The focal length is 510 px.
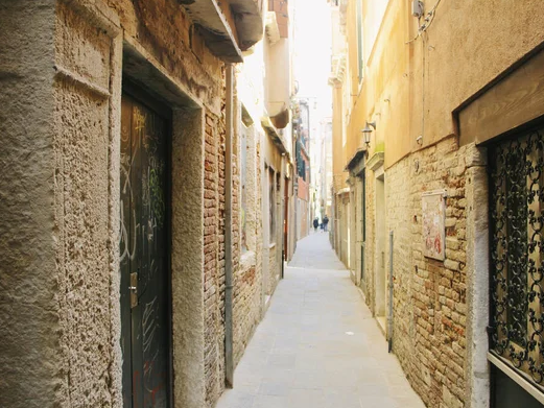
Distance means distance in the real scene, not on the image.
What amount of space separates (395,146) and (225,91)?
2427 mm

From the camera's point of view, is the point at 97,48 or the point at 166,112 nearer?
the point at 97,48

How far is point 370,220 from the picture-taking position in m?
9.30

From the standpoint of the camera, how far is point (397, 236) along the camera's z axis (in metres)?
6.39

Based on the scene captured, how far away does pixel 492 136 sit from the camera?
10.5ft

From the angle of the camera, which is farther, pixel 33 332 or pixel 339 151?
pixel 339 151

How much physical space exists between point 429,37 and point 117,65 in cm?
311

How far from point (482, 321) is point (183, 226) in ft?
7.52

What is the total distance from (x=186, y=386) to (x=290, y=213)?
15.3 meters

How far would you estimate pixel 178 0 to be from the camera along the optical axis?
3327 millimetres

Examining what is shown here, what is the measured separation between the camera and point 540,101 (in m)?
2.54

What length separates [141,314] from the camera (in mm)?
3469

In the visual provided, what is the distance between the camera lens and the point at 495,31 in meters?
3.01

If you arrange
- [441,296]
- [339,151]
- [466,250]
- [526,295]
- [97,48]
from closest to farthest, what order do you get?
[97,48] → [526,295] → [466,250] → [441,296] → [339,151]

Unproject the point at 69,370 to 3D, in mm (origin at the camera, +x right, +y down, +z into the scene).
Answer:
(-730, 603, 1877)

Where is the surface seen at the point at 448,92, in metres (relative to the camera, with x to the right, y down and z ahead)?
(1.39, -0.88, 3.99)

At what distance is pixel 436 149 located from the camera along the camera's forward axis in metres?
4.40

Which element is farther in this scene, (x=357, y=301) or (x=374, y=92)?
(x=357, y=301)

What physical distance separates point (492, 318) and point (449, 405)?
0.99 metres

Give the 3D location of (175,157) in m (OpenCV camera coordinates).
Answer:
(-0.76, -0.37, 4.08)

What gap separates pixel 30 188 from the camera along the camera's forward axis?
1767 mm

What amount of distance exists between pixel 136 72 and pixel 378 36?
5583 mm

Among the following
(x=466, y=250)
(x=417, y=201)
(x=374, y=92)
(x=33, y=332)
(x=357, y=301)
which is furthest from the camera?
(x=357, y=301)
